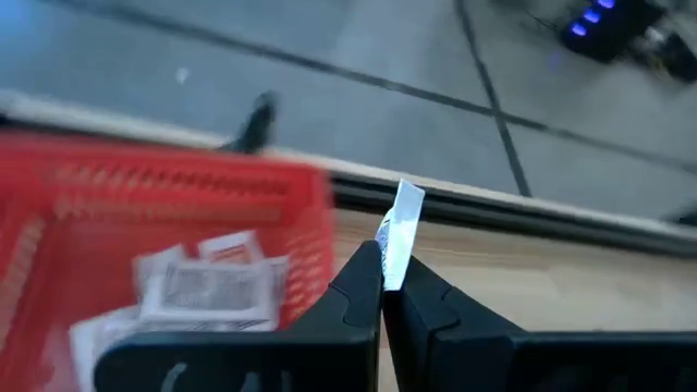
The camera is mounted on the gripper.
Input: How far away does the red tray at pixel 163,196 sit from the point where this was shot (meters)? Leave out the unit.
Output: 0.194
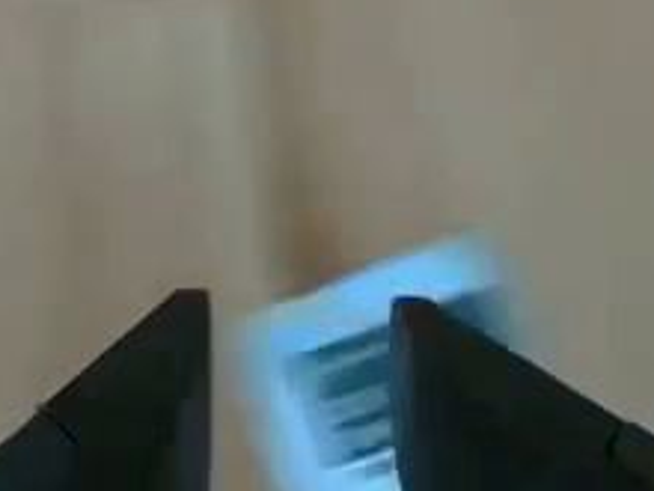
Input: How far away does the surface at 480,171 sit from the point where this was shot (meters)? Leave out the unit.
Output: 0.180
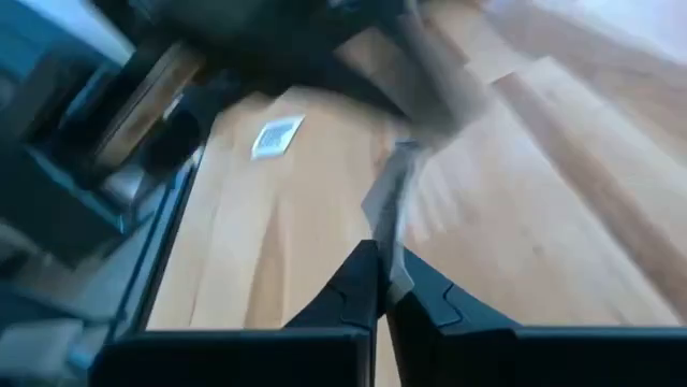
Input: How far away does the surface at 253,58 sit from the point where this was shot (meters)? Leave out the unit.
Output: 0.096
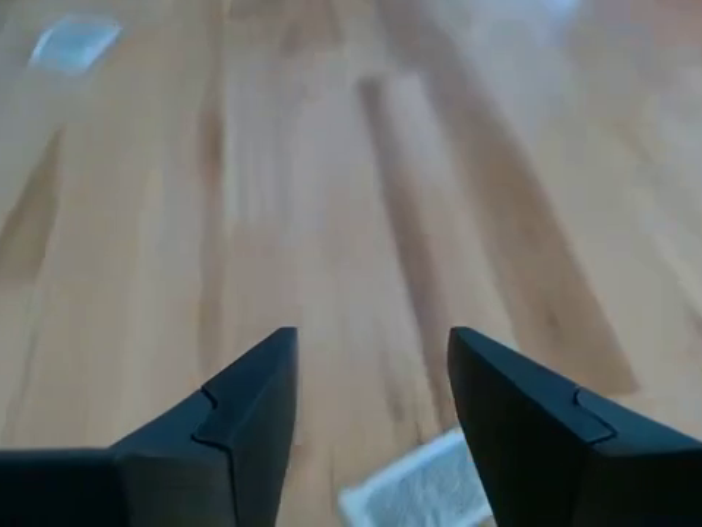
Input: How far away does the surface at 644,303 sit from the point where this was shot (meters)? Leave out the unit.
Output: 0.223
